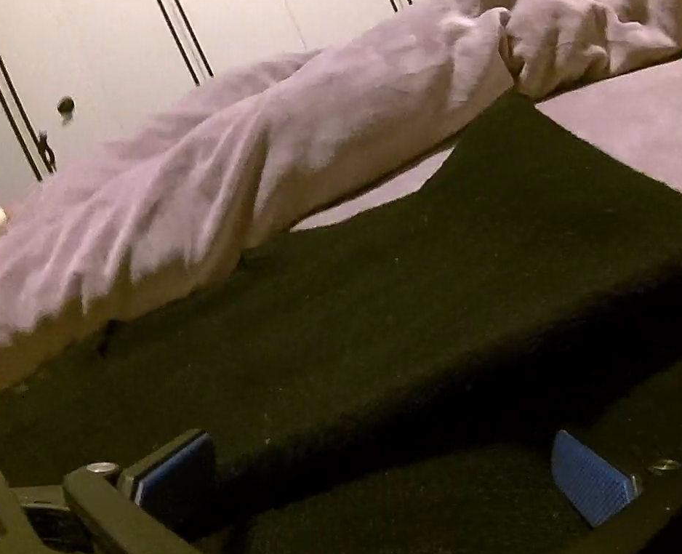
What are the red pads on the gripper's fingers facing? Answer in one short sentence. The pads are blue, not red, and they face each other.
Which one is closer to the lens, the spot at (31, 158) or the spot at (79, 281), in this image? spot at (79, 281)
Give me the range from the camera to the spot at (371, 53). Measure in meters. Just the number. 0.495
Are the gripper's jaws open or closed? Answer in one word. Open
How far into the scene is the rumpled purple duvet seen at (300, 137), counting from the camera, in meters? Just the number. 0.472
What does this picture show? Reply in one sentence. A gripper with blue pads is in front of a bed with a dark cloth and a pinkish-purple duvet on it, with pale cupboard doors behind.
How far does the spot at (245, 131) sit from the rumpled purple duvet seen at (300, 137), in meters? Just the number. 0.054
